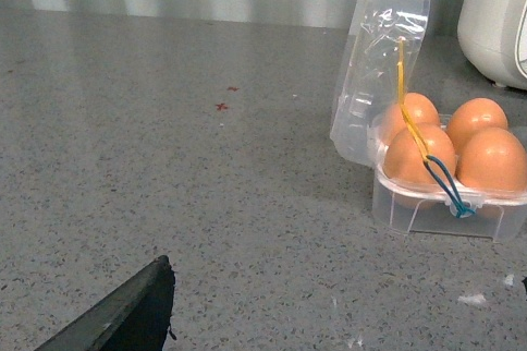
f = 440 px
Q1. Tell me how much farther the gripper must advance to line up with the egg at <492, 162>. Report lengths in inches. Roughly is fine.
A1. Close to 6 in.

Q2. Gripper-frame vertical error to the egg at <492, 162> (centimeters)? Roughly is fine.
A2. It's 5 cm down in the gripper's frame.

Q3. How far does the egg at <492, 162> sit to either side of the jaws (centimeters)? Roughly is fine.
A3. About 9 cm to the right, I think.

